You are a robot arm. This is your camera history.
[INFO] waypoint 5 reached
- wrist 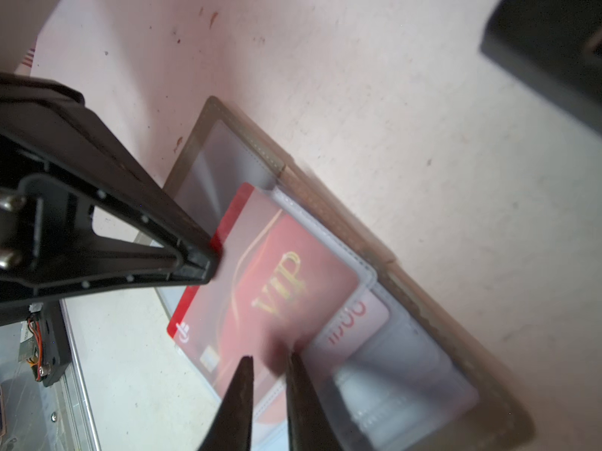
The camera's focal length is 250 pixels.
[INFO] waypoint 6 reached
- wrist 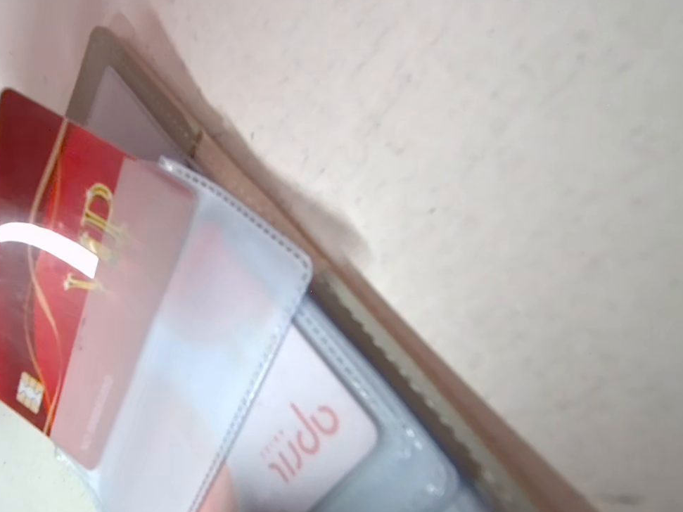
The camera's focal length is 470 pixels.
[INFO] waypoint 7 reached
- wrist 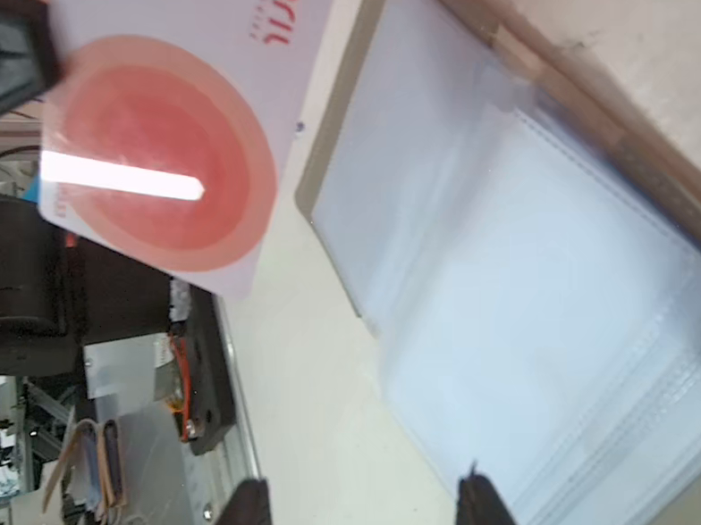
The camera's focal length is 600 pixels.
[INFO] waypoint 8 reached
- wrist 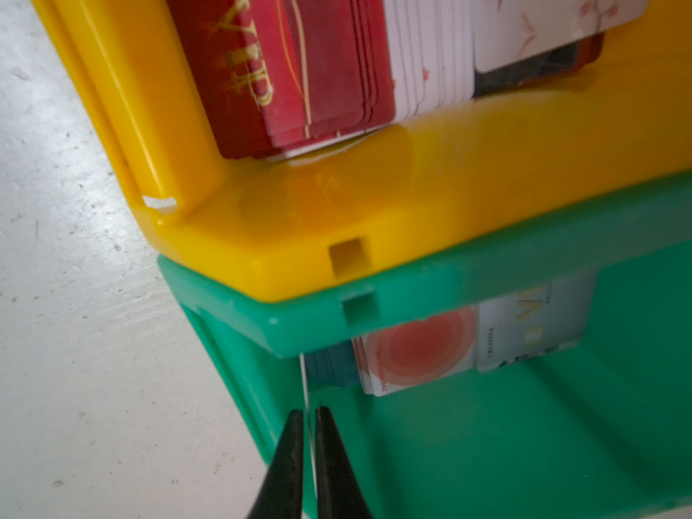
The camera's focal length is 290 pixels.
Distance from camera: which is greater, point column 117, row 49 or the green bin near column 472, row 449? The green bin near column 472, row 449.
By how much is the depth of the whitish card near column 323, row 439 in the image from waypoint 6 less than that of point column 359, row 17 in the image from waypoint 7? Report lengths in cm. 11.3 centimetres.
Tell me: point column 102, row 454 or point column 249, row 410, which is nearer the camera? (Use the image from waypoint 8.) Point column 249, row 410.
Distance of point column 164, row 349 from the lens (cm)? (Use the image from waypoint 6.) Approx. 10.3 centimetres.
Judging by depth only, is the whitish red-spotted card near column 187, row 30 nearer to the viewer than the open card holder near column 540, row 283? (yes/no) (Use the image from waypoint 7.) Yes.
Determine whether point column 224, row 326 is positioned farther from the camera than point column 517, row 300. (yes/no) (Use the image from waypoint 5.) Yes.
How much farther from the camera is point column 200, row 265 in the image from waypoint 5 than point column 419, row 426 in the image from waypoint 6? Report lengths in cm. 2.2 centimetres.
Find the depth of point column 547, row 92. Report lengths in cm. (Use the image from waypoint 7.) Approx. 13.0 centimetres.
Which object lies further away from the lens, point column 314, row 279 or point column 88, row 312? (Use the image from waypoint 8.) Point column 88, row 312.
